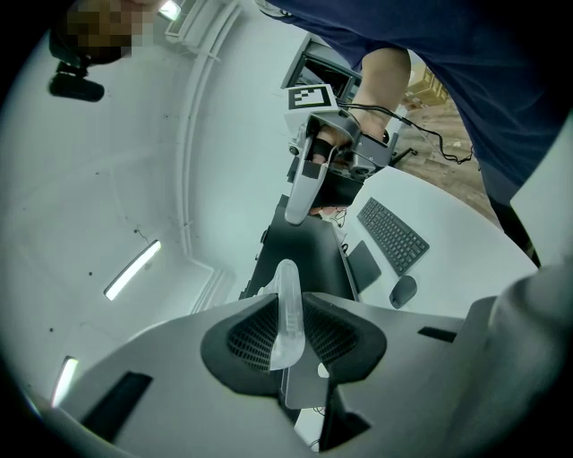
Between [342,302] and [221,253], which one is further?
[221,253]

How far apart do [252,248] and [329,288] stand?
2.77 meters

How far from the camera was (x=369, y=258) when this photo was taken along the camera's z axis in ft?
1.70

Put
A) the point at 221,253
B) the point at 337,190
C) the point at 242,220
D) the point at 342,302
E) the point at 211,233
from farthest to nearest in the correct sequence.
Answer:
the point at 221,253 > the point at 211,233 > the point at 242,220 > the point at 337,190 > the point at 342,302

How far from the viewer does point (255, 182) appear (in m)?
2.17

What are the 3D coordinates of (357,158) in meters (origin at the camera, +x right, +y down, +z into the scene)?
(0.084, -0.083, 0.141)

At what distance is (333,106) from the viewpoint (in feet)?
0.39

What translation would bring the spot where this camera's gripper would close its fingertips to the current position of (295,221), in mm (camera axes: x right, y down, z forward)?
(1, -61, 54)

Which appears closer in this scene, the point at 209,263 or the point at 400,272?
the point at 400,272

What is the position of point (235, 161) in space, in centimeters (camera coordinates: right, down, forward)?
(-86.6, -109.4, 200.2)

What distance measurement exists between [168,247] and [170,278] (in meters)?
0.76

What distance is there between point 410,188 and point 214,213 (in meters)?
2.94

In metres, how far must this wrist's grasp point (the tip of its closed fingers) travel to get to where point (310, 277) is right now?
0.29

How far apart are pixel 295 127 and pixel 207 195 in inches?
108.80

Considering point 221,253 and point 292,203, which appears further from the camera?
point 221,253

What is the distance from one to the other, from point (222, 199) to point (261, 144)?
1234 millimetres

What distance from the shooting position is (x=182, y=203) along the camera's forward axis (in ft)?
6.94

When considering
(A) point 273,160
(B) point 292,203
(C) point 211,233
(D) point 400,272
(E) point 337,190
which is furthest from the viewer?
(C) point 211,233

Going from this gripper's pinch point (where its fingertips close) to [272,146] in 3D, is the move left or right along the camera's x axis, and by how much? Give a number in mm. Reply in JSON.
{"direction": "left", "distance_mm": 236}

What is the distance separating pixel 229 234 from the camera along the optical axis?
282.0 centimetres

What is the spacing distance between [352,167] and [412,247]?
37.9cm

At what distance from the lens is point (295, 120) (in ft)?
0.45

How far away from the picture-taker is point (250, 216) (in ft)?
8.30

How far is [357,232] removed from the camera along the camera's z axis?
2.184ft

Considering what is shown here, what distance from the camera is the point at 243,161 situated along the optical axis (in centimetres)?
199.4

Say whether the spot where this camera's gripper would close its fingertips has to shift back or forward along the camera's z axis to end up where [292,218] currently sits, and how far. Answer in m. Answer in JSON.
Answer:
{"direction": "forward", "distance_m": 0.053}

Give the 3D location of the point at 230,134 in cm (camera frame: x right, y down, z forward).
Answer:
(-89.5, -146.3, 177.0)
